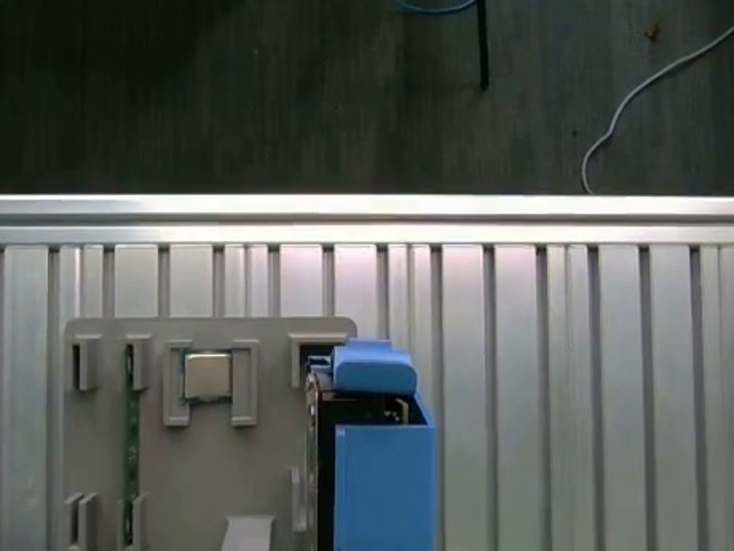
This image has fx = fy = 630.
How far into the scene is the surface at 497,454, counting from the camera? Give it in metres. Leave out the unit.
0.462
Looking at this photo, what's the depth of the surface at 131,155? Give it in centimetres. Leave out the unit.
125.3
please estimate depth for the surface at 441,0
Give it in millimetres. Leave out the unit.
1363
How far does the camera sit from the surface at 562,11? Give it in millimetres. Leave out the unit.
1396
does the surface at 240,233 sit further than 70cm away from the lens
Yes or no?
No
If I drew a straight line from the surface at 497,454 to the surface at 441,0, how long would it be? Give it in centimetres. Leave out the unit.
114.5
